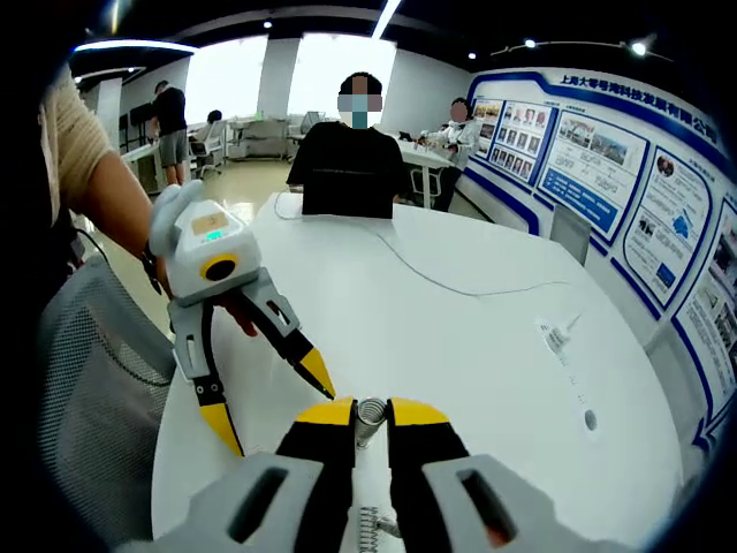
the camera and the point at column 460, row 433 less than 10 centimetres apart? No.
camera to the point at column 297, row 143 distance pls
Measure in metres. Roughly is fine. 3.57 metres.
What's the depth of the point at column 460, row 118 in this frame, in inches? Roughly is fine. 76 inches.
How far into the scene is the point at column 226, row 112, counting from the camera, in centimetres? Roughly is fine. 290 centimetres.
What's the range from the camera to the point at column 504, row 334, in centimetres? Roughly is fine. 36 centimetres.
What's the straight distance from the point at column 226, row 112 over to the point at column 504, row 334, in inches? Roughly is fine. 195 inches.
